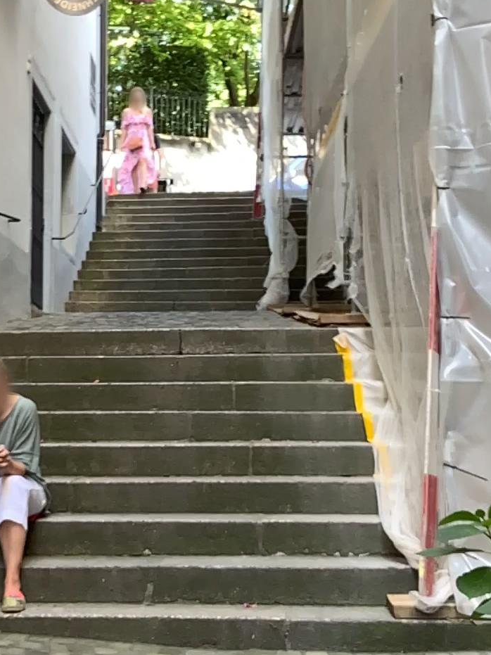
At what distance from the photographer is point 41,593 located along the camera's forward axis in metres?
4.78

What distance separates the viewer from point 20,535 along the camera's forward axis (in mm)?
4755

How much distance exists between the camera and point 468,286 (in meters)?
4.60

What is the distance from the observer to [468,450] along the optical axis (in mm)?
4531

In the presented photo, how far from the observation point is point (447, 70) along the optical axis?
15.7ft

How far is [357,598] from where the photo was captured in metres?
4.87

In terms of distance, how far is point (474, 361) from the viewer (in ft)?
14.9
